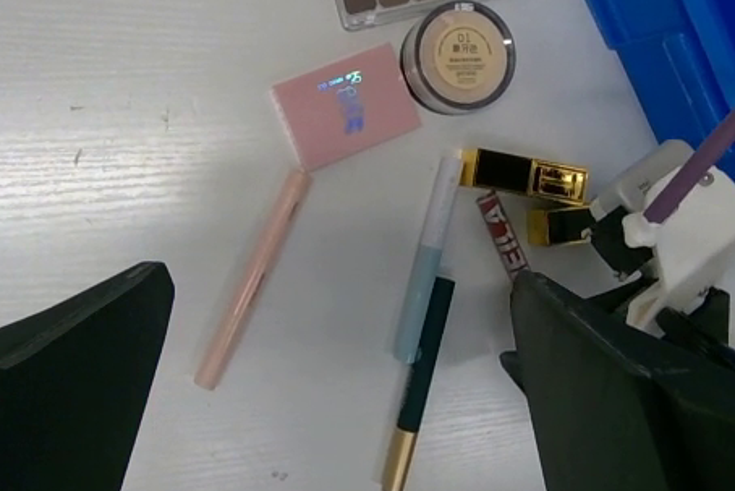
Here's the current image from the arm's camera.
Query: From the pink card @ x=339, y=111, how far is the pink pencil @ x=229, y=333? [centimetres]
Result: It comes to 13.9 cm.
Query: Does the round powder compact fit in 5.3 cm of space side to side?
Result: No
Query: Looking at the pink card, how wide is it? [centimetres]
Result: That'd be about 7.1 cm.
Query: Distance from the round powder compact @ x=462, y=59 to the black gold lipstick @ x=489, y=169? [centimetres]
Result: It comes to 6.5 cm.
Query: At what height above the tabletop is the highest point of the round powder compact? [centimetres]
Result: It reaches 2.4 cm.
